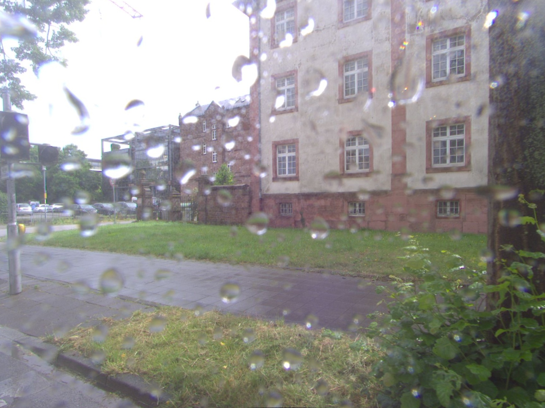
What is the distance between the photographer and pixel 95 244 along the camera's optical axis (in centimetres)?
1120

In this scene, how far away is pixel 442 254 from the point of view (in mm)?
7147

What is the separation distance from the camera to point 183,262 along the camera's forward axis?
26.4 ft

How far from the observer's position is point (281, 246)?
847cm

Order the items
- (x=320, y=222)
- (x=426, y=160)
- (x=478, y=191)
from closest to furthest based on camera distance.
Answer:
1. (x=478, y=191)
2. (x=426, y=160)
3. (x=320, y=222)

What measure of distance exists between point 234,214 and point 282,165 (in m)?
4.03

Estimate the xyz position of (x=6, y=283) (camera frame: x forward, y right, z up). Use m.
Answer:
(6.46, -5.02, -1.45)

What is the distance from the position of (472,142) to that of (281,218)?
29.7 feet

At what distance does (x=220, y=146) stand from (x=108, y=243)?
2001 inches

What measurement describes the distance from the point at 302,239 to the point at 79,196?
7803cm

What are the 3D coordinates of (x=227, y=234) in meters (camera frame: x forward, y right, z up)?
(12.42, -1.65, -1.08)

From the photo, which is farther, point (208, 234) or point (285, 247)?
point (208, 234)

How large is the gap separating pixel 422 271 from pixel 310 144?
11.4m

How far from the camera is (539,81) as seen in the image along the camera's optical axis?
5.86 ft

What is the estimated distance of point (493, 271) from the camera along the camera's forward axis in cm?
555

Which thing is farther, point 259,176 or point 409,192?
point 259,176

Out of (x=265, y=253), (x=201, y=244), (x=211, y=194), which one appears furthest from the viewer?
(x=211, y=194)

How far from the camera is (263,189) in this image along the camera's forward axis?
705 inches

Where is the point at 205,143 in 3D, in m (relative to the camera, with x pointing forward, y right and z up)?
(63.94, -12.65, 10.96)

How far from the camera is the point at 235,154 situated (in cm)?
5921

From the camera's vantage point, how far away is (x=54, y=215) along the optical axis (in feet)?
93.3

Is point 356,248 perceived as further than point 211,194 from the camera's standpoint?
No

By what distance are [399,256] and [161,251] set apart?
6.11 m
